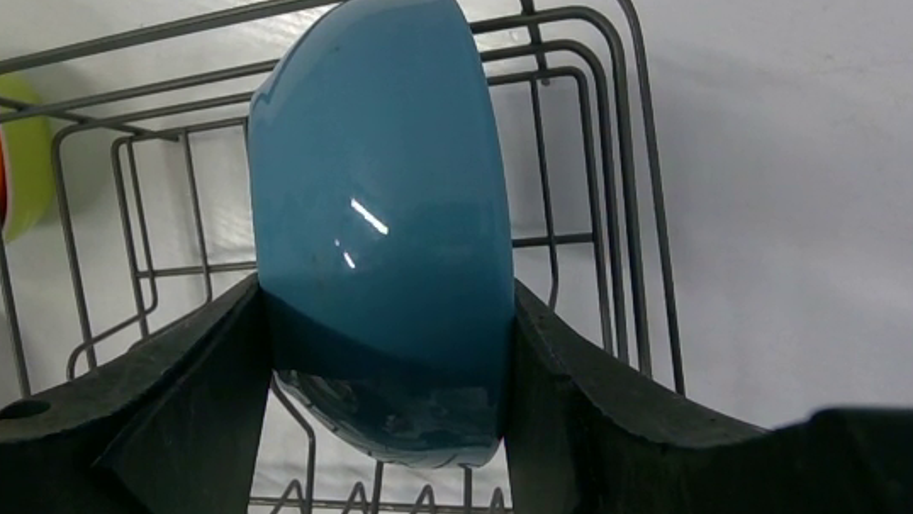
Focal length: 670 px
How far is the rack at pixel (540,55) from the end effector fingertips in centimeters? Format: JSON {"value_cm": 14.1}
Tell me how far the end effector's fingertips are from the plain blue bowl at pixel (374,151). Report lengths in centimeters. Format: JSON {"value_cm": 4.3}
